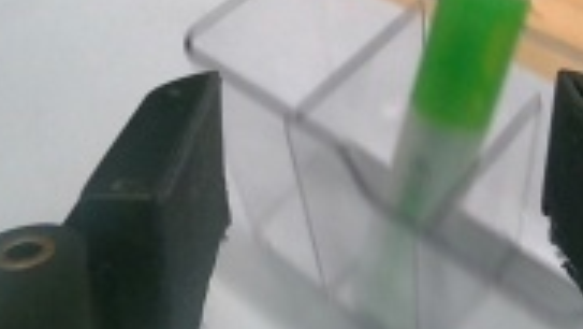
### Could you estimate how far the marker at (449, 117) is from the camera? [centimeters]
19.3 cm

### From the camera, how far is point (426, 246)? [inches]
6.6 in

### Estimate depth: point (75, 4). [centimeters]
38.7 cm

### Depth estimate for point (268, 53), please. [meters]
0.212 m

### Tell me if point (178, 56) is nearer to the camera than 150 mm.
no

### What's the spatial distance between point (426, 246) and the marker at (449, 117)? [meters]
0.042 m

